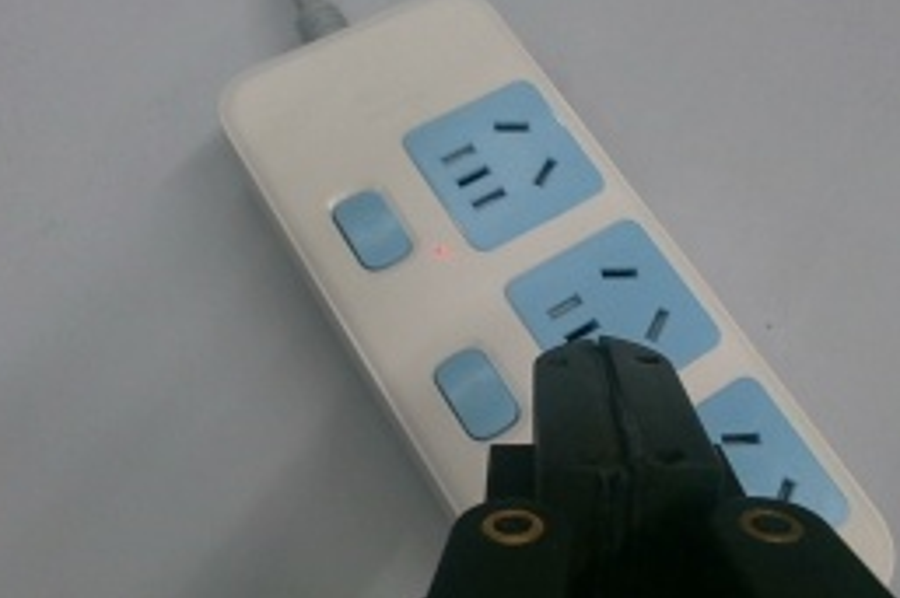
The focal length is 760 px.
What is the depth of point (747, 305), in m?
0.194
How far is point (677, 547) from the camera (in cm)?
7.9
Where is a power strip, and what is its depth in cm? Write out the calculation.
Location: (481, 243)
Endpoints: (412, 443), (671, 246)
Span in pixels = sqrt((671 - 412)**2 + (443 - 246)**2) = 325 px
Actual span ~ 6.9 cm
Distance from the camera = focal length * actual span / span in pixels = 760 * 6.9 / 325 = 16.1 cm
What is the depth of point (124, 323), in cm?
17.6
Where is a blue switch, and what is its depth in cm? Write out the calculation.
Location: (478, 393)
Endpoints: (452, 355), (501, 432)
Span in pixels = sqrt((501 - 452)**2 + (432 - 355)**2) = 91 px
Actual span ~ 1.8 cm
Distance from the camera = focal length * actual span / span in pixels = 760 * 1.8 / 91 = 15.0 cm
